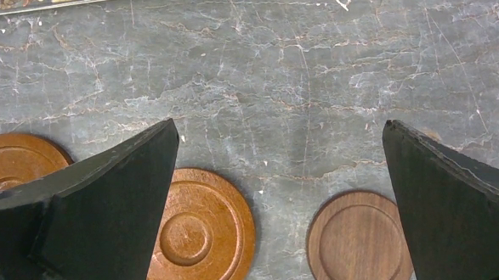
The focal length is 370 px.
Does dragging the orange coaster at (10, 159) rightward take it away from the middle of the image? no
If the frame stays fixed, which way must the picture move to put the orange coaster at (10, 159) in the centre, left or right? right
